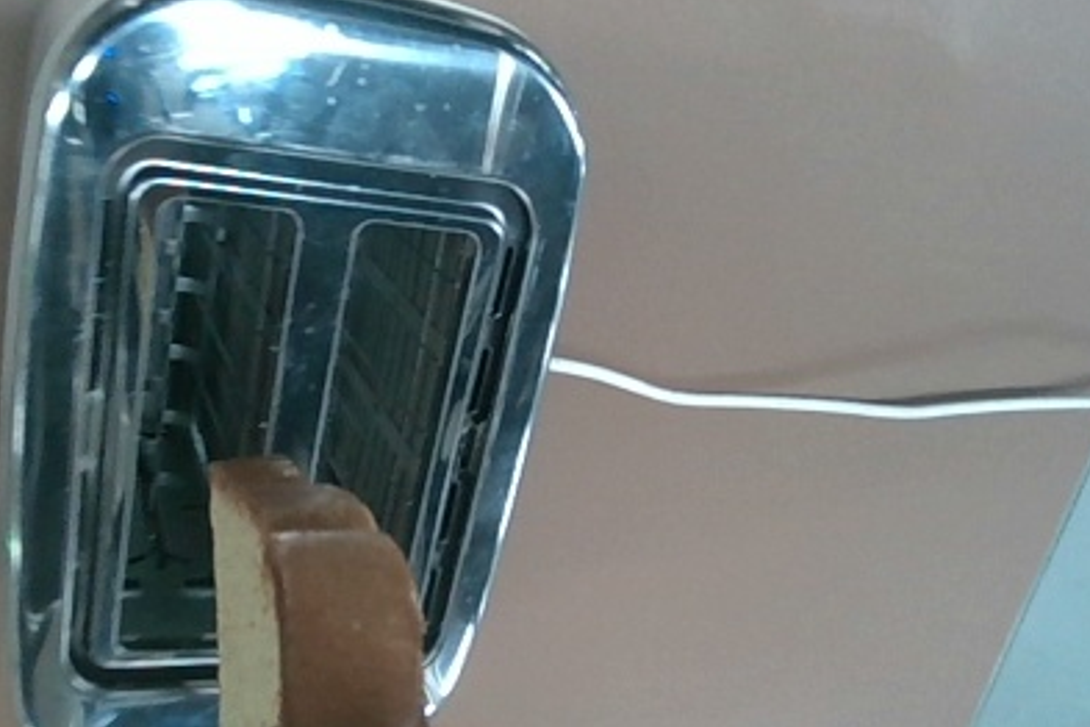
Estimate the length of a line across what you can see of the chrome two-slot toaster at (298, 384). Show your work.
Real span ≈ 15.4 cm
Opposite edges: (7, 352), (536, 411)
Span in the image = sqrt((536 - 7)^2 + (411 - 352)^2) = 532 px
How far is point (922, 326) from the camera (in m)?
0.611
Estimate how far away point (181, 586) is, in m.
0.352
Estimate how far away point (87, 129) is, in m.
0.259
